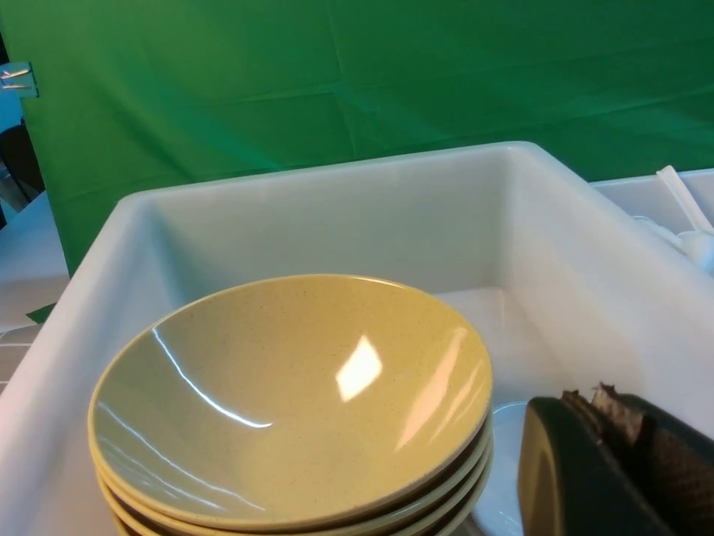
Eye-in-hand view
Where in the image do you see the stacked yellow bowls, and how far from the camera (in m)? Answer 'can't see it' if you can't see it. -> (294,395), 0.419m
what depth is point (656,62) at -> Roughly 0.663m
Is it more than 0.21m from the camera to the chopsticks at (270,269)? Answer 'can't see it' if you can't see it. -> can't see it
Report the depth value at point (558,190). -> Roughly 0.553m
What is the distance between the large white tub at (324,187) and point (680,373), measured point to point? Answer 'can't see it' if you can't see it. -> Roughly 0.354m
